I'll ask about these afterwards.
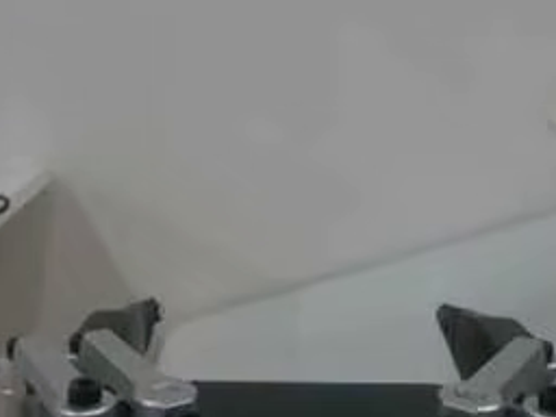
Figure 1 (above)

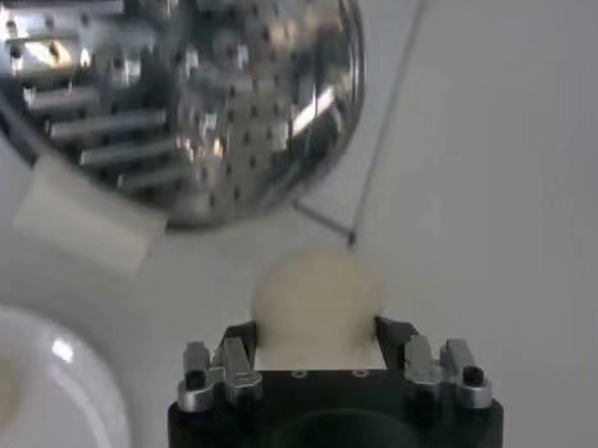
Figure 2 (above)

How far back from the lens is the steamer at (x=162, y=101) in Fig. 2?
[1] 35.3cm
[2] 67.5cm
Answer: 1
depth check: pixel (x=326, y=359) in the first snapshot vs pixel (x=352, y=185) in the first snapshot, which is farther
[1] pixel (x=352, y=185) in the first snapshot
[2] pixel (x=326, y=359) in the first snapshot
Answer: 1
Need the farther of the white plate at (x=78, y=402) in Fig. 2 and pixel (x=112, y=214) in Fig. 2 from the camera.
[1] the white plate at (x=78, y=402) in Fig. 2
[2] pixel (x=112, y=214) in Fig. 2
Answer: 1
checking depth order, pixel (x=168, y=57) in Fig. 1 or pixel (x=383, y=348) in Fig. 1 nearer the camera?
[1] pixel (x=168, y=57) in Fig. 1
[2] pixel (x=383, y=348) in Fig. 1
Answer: 2
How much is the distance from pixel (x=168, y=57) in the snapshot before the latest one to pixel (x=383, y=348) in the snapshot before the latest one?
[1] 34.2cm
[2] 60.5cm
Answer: 1
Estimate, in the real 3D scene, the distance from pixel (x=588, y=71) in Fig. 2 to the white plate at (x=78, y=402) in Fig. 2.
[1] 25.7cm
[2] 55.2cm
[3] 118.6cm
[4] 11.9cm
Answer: 3
